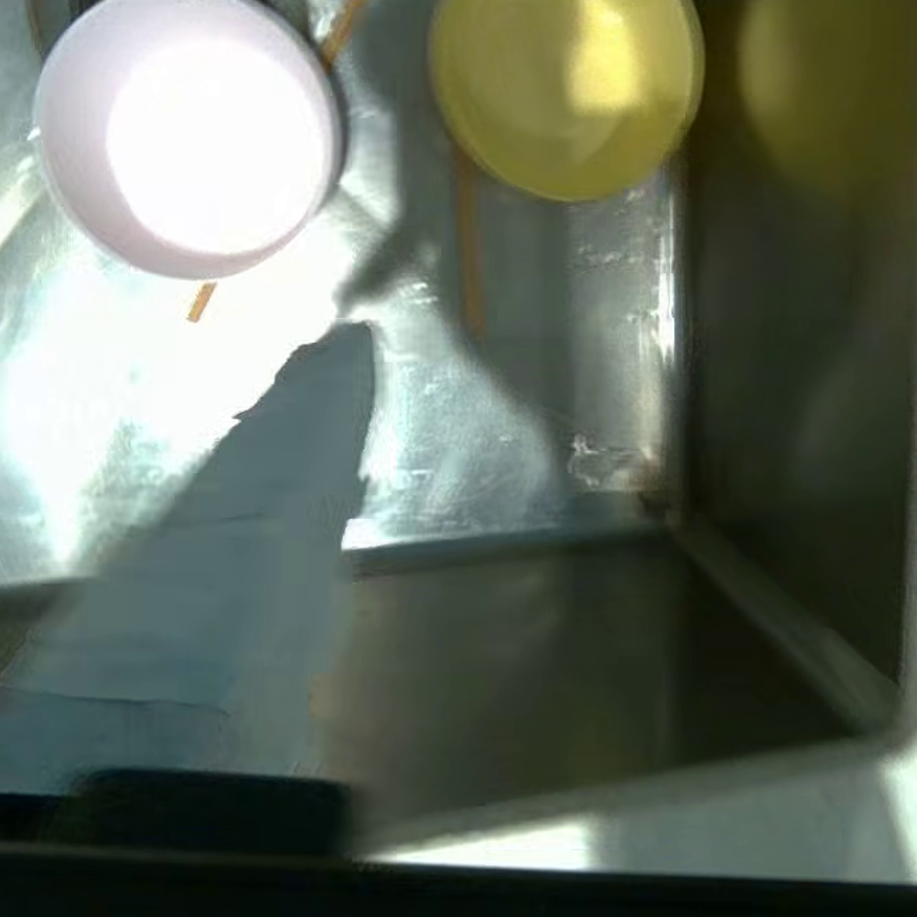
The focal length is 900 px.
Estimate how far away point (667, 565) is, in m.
0.45
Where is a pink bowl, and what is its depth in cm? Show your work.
Pixel: (186, 126)
Edge pixels: (82, 230), (289, 24)
Apparent size = sqrt((289 - 82)**2 + (230 - 24)**2) = 292 px
Real size ~ 12.4 cm
Distance from the camera = focal length * real size / apparent size = 900 * 12.4 / 292 = 38.2 cm
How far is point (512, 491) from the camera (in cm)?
47.3
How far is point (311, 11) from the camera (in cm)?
40.8
